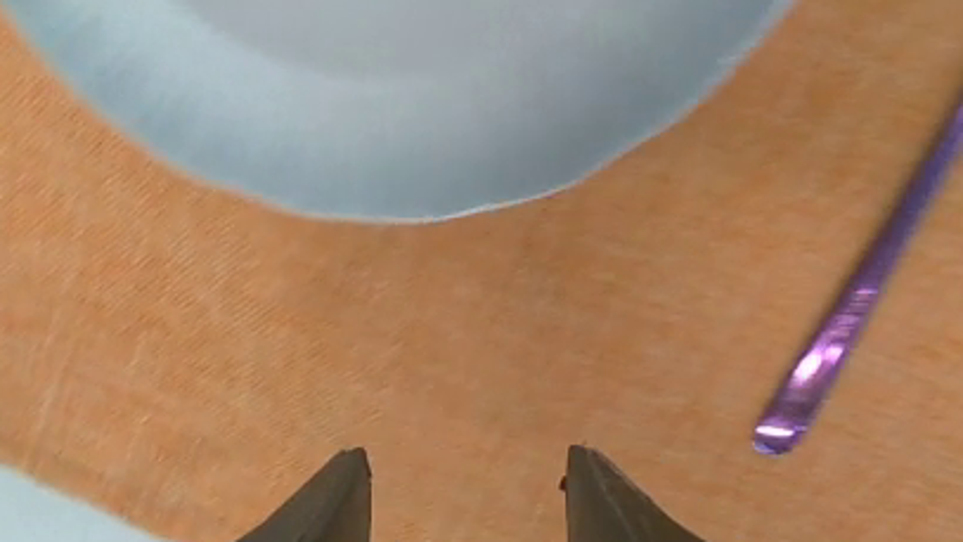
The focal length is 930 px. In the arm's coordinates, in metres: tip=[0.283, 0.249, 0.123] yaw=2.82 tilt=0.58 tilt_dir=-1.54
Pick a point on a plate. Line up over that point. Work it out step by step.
Plate: pixel (363, 1)
Going straight down, the gripper lands at: (559, 300)
Gap right in the image ≈ -0.047 m
Gap up in the image ≈ 0.074 m
Image right, in the arm's axes = (cos(yaw), sin(yaw)) = (cos(2.82), sin(2.82)) = (-0.949, 0.316)
Image up, in the arm's axes = (-sin(yaw), cos(yaw)) = (-0.316, -0.949)
Move = gap right × image right + gap up × image up = -0.047 × (-0.949, 0.316) + 0.074 × (-0.316, -0.949) = (0.021, -0.085) m
Target = tip + move = (0.283, 0.249) + (0.021, -0.085) = (0.304, 0.164) m
Distance to move = √(0.021² + (-0.085)²) = 0.088 m
Lined up to begin with (within 0.02 m)? 0.088 ≥ 0.02, so no
